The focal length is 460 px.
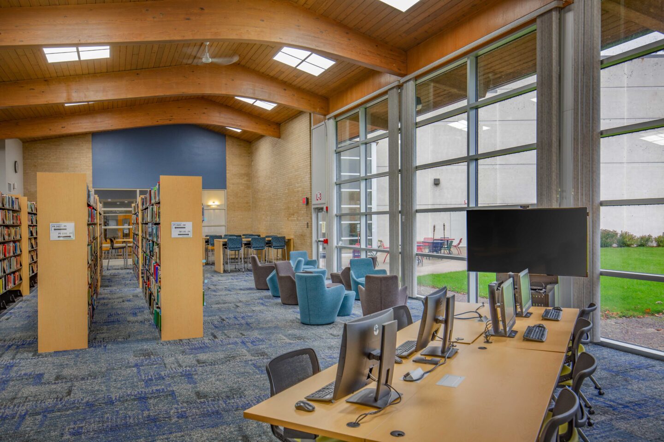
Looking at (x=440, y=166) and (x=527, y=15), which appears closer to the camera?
(x=527, y=15)

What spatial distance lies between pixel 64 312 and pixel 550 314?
5362mm

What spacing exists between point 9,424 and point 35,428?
245mm

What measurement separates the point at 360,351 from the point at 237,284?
9.23 m

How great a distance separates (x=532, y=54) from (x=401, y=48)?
107 inches

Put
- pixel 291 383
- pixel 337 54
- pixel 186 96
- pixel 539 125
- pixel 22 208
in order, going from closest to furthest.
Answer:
pixel 291 383 → pixel 539 125 → pixel 337 54 → pixel 22 208 → pixel 186 96

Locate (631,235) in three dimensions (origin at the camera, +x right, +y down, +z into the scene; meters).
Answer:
(3.43, 0.17, 5.22)

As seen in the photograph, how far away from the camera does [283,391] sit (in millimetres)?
2365

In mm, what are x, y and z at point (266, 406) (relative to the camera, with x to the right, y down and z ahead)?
(-310, 882, 2162)

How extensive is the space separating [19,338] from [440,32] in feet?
25.3

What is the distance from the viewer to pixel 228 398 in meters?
3.87

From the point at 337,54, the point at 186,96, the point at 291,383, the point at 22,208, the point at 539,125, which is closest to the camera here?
the point at 291,383

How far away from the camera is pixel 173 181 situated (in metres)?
5.79

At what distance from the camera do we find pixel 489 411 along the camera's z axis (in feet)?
6.78

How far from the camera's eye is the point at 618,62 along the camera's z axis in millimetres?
5133

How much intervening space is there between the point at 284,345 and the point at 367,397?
3.45 metres

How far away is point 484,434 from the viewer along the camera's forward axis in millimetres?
1833

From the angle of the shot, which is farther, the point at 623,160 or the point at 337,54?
the point at 337,54

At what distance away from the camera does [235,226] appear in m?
17.4

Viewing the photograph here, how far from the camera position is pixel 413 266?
8.58 metres

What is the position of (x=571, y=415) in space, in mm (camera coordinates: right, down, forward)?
(925, 753, 1758)

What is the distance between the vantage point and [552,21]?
560cm
